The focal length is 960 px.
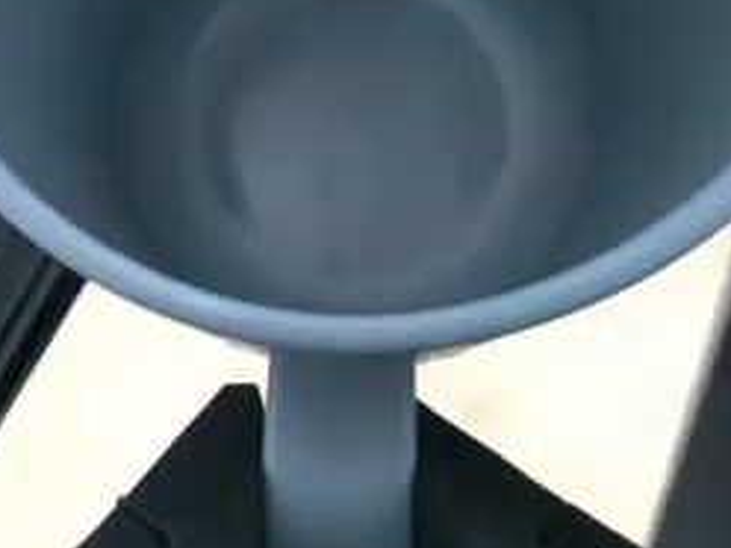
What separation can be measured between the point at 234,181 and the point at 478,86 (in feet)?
0.125

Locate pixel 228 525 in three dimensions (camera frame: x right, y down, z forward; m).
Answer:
(-0.010, 0.019, 0.071)

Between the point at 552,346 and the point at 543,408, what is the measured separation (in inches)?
0.79

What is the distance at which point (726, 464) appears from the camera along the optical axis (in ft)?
1.423

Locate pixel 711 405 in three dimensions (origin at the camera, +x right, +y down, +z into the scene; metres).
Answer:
(0.150, 0.058, 0.447)

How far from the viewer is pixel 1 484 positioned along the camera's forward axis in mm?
284

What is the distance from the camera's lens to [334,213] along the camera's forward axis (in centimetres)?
13.9

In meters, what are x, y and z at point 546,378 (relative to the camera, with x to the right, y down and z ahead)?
(0.052, 0.031, 0.295)

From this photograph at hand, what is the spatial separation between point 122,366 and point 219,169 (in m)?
0.179

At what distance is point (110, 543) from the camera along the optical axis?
0.067 meters

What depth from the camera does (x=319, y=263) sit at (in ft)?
0.449

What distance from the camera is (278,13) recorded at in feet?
0.463

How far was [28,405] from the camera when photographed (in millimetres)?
296

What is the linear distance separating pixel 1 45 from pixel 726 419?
16.10 inches

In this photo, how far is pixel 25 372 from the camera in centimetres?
46.7

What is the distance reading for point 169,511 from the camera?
0.237 ft
